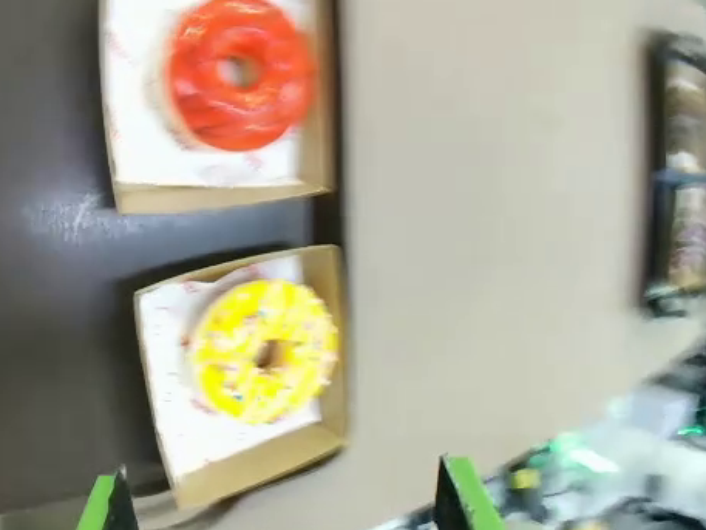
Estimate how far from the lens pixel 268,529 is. In camera coordinates, pixel 268,529 has a depth of 40.1 cm.
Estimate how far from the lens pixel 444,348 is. In camera coordinates, pixel 444,348 has a depth of 48.9 cm.
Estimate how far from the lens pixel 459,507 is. In camera coordinates, pixel 459,507 has a depth of 12.1 cm.
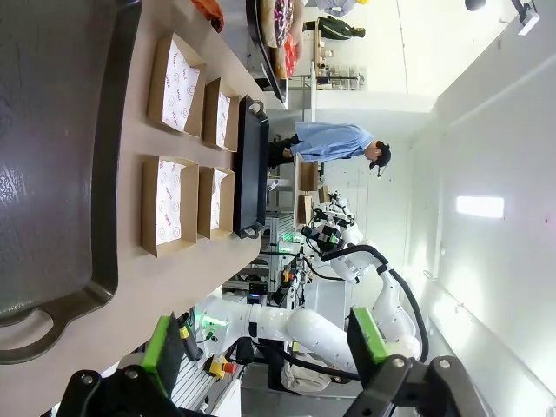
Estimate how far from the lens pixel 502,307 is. In camera coordinates, pixel 502,307 has a depth of 219.9 cm.
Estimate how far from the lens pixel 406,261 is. In camera coordinates, pixel 406,261 has a depth of 486.9 cm.
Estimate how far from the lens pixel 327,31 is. In camera coordinates, pixel 327,31 has a depth of 455.7 cm.
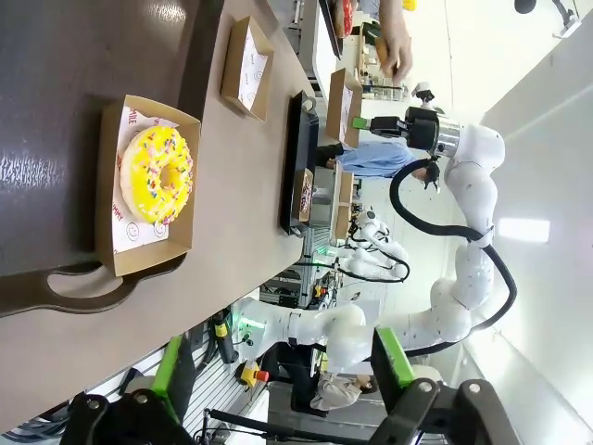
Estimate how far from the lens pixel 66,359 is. In camera coordinates, pixel 66,359 has a depth of 22.3 cm.
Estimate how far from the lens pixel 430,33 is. In camera coordinates, pixel 430,33 has a depth of 422.7 cm.
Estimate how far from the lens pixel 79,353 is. In camera coordinates, pixel 79,353 has a depth of 23.9 cm.
